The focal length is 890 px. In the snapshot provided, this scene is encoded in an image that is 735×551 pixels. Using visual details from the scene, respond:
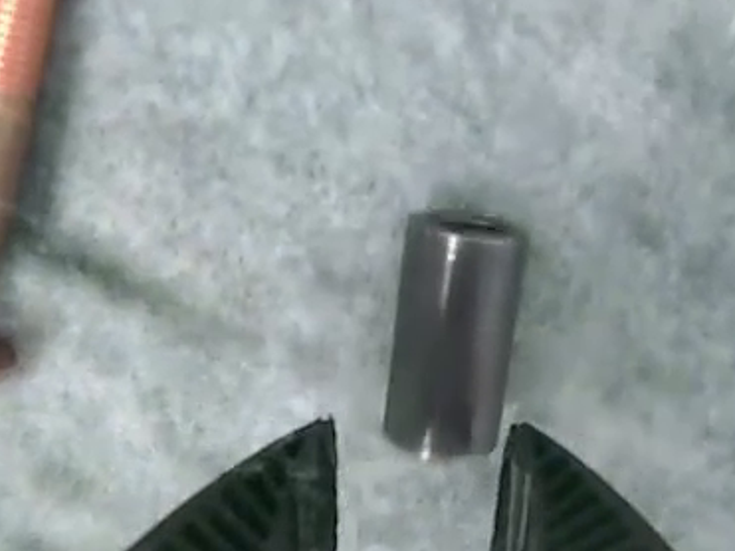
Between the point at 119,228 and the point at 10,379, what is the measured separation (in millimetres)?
32

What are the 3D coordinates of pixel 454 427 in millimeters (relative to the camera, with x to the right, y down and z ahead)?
(13, 23, 133)

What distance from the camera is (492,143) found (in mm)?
139

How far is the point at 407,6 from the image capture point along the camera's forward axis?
0.441 feet

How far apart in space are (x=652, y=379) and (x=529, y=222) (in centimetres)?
3.4

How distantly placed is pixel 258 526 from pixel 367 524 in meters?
0.053

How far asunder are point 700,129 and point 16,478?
0.415ft

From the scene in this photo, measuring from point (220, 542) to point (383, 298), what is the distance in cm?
5.5

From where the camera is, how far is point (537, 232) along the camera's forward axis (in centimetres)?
14.2

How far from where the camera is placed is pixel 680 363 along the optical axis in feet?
0.477

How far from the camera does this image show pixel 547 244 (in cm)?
14.2

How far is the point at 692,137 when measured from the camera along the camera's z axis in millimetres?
137

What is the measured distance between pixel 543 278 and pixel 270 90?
5.2 centimetres

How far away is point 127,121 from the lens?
14.1cm

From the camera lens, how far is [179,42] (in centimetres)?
13.8

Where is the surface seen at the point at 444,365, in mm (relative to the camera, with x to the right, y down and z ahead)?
(11, 13, 131)

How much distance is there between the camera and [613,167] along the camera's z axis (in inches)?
5.45

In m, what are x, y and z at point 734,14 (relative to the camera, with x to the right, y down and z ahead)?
(0.055, -0.039, 0.132)
